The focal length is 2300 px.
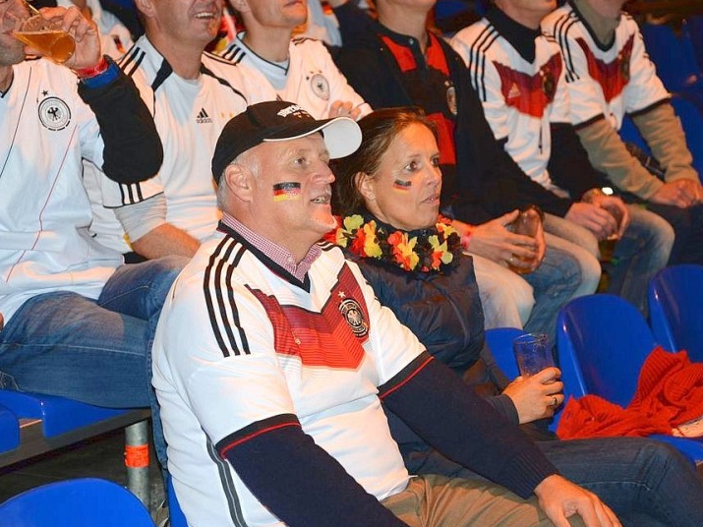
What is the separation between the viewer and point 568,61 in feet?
34.4

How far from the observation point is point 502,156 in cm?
942

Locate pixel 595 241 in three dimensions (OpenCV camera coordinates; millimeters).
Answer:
(984, -89, 9274)

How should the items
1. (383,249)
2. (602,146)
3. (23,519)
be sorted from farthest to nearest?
(602,146), (383,249), (23,519)

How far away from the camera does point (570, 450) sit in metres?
5.17

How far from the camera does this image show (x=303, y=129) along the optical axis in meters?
4.79

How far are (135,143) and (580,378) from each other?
1447 mm

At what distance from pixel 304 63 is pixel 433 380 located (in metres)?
3.64

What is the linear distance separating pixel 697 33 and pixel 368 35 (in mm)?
5416

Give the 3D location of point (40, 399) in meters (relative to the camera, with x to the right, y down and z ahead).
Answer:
(-0.81, 0.36, 5.99)

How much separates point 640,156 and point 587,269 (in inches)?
85.1

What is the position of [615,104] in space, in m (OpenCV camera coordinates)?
(1.25, -0.75, 10.82)

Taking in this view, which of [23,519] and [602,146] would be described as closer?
[23,519]

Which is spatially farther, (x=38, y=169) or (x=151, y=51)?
(x=151, y=51)

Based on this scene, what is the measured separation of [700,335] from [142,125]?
1996 millimetres

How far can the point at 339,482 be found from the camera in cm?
416

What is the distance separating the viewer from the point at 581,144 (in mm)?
10320

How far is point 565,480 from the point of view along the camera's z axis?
4790 millimetres

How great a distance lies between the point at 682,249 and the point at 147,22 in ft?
11.2

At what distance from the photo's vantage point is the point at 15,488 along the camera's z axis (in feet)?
24.9

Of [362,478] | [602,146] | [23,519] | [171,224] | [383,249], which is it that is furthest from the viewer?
[602,146]

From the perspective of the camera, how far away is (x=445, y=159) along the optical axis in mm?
8734

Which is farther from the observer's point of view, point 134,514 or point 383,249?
point 383,249
